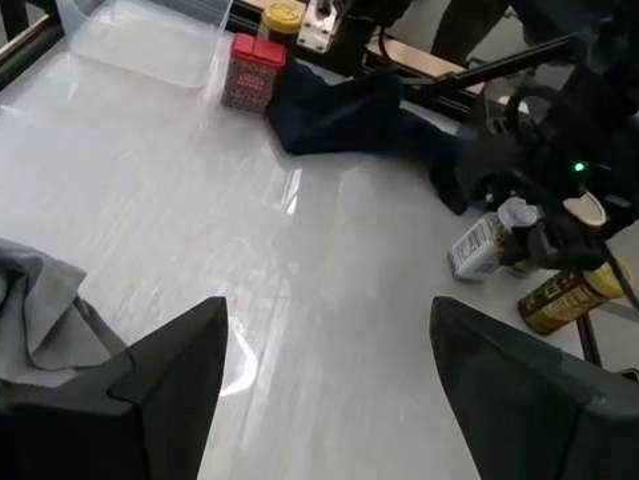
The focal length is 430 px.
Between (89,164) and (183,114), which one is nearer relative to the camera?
(89,164)

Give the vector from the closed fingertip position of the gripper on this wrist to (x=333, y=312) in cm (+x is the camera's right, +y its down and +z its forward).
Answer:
(1.0, 5.2, 32.3)

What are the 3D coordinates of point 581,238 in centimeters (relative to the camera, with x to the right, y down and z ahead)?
(21.7, -0.2, 37.0)

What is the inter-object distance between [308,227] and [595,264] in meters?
0.270

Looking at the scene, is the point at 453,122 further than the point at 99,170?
Yes

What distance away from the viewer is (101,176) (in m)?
0.436

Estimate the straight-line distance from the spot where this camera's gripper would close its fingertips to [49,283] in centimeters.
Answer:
25.2

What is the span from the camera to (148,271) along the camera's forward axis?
394 mm

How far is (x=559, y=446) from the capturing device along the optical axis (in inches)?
2.54

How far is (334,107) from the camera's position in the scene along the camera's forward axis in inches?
22.53

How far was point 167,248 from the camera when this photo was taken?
0.414 meters

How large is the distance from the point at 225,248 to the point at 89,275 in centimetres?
12.8

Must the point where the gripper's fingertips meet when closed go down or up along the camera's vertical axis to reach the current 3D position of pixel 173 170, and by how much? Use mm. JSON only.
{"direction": "up", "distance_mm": 98}

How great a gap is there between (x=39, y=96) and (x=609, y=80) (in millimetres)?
547

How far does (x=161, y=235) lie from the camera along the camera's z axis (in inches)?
16.52

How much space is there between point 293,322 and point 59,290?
205 millimetres

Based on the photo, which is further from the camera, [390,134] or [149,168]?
[390,134]

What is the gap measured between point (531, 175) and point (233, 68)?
1.154 feet

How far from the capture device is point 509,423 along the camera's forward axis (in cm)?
7.6

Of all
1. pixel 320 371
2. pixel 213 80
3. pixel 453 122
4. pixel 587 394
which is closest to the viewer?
pixel 587 394

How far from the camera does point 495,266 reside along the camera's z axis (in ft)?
1.575

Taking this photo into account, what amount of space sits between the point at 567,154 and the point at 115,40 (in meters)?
0.554

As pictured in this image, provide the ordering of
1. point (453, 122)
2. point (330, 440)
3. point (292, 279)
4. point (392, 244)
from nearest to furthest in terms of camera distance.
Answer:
1. point (330, 440)
2. point (292, 279)
3. point (392, 244)
4. point (453, 122)

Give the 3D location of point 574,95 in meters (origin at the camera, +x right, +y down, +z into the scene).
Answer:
(0.192, -0.109, 0.336)

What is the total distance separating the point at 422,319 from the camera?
463 millimetres

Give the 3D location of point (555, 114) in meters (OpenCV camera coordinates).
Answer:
(0.187, -0.100, 0.352)

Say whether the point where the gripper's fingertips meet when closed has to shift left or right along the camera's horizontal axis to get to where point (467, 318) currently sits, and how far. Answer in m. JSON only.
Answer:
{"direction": "right", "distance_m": 0.028}
